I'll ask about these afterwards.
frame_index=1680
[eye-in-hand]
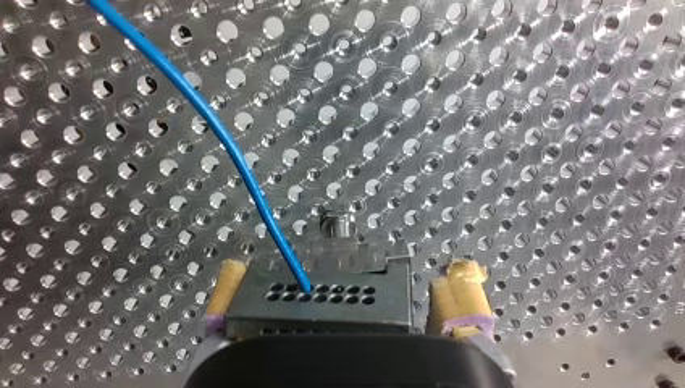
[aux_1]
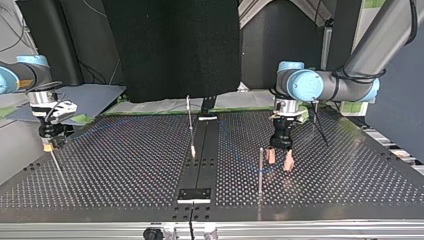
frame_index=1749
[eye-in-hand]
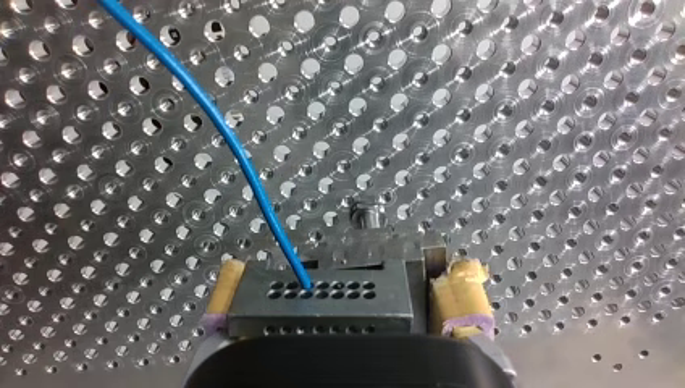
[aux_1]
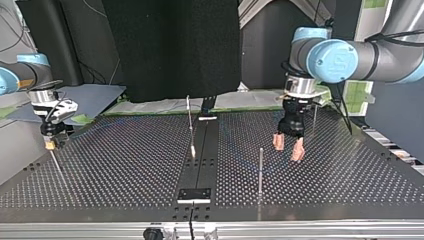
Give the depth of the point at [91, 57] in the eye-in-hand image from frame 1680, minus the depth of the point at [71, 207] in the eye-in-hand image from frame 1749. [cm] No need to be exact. -4 cm
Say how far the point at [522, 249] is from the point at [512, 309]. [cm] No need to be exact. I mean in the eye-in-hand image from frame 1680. 4 cm
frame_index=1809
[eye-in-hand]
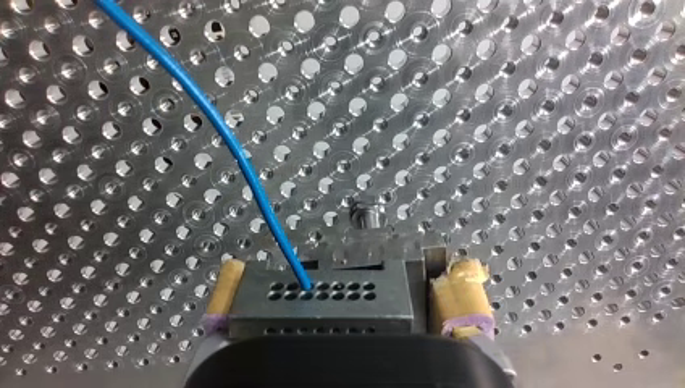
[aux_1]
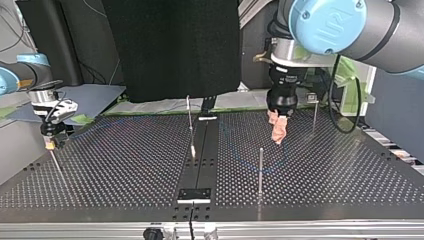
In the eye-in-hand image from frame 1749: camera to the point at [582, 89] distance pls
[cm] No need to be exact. 23 cm
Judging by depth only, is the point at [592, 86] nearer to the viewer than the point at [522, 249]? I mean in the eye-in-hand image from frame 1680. Yes
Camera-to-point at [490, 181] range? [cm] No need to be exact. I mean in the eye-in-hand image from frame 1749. 25 cm
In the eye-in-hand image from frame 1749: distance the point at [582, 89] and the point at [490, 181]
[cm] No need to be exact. 6 cm
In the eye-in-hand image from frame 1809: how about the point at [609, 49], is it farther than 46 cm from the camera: No
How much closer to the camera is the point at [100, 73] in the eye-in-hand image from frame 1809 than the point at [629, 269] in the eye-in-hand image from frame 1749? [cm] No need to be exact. 5 cm
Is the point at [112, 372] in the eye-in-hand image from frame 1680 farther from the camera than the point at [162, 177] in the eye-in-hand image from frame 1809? Yes
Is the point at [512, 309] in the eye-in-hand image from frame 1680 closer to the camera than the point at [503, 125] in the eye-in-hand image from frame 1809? No
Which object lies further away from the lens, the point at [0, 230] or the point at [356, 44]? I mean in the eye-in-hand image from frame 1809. The point at [0, 230]
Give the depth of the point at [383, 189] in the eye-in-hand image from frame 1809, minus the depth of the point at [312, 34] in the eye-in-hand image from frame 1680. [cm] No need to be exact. 4 cm
